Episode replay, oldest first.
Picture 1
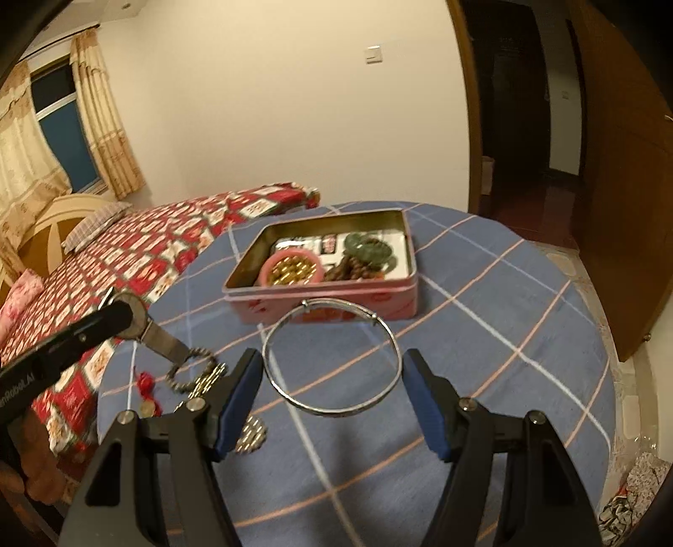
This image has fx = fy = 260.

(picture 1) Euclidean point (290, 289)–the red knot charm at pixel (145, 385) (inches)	7.8
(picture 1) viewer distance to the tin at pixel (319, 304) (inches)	5.6
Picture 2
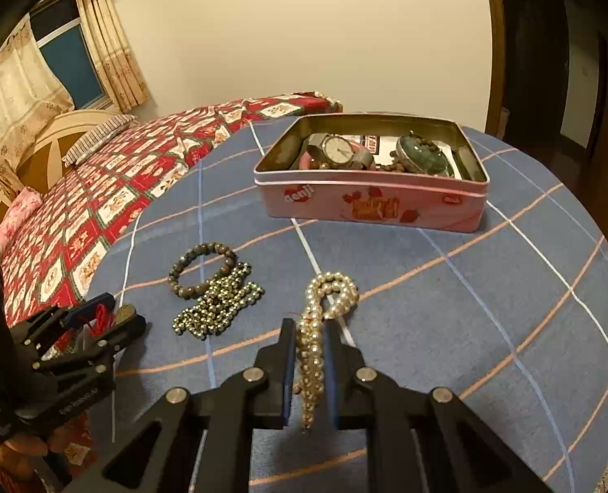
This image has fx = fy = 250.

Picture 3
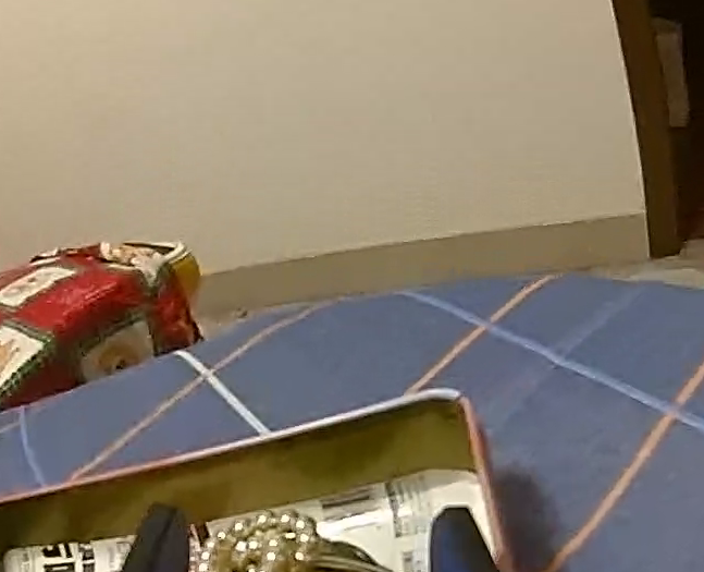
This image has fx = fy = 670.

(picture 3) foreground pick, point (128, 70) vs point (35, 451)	point (35, 451)
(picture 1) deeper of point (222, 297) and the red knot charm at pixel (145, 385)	point (222, 297)
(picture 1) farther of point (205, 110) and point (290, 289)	point (205, 110)
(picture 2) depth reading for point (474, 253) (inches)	6.4
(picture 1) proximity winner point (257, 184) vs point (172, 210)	point (172, 210)
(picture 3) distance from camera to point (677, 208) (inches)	49.2
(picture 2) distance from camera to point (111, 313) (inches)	6.9
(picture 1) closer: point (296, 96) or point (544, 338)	point (544, 338)
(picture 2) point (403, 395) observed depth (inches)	2.5
